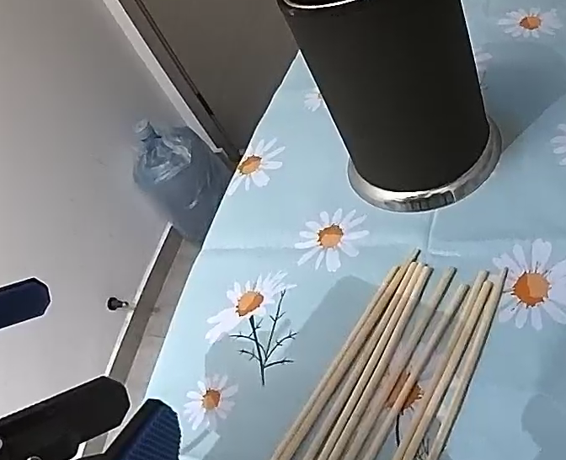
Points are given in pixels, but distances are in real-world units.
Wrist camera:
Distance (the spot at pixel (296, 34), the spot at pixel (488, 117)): 17.7 centimeters
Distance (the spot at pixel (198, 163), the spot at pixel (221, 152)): 39.8 centimeters
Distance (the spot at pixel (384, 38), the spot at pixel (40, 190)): 138.0 centimeters
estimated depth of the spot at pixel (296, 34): 29.8 centimeters
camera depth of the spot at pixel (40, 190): 141.0 centimeters
